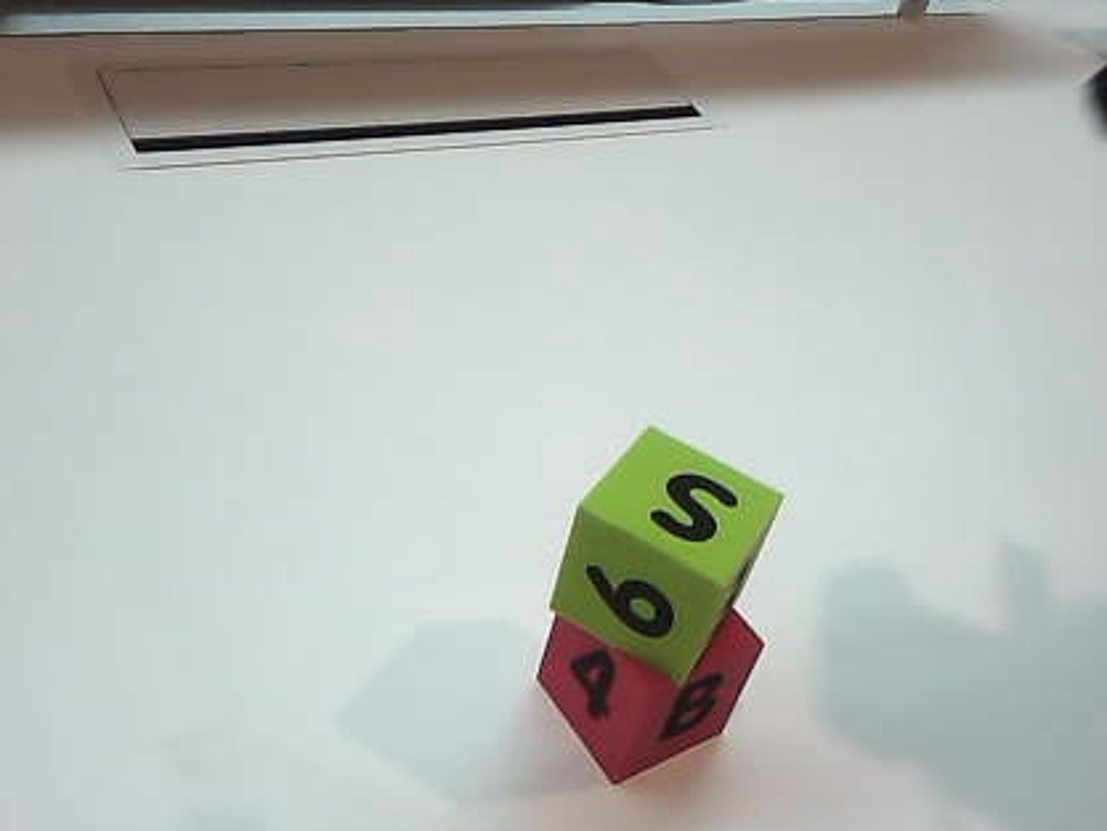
the green block located at (667, 534) width: 54 mm
distance from camera to the red block located at (633, 718): 391 mm
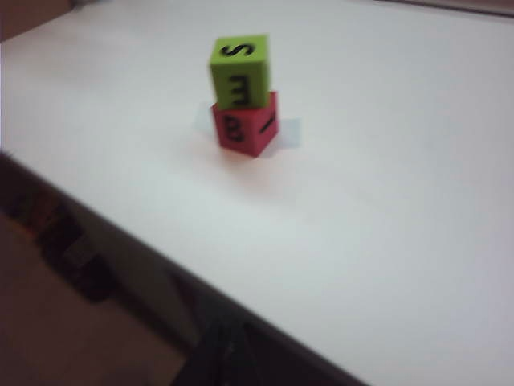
distance from camera to the green block located at (239, 71): 328 mm
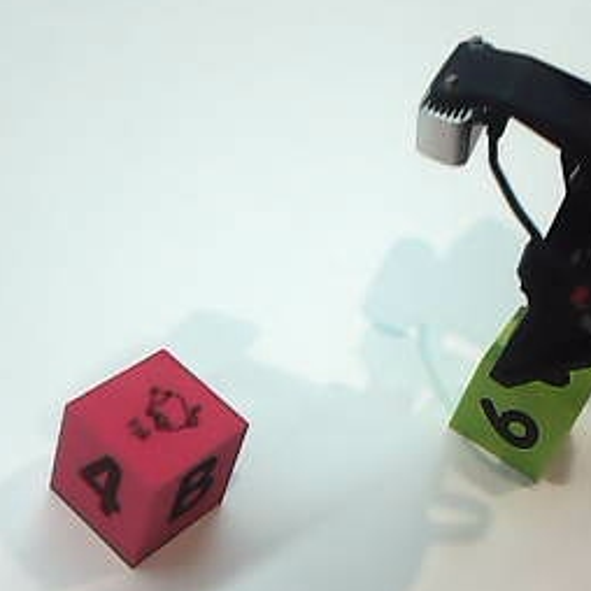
distance from camera to the red block located at (152, 440): 396 mm
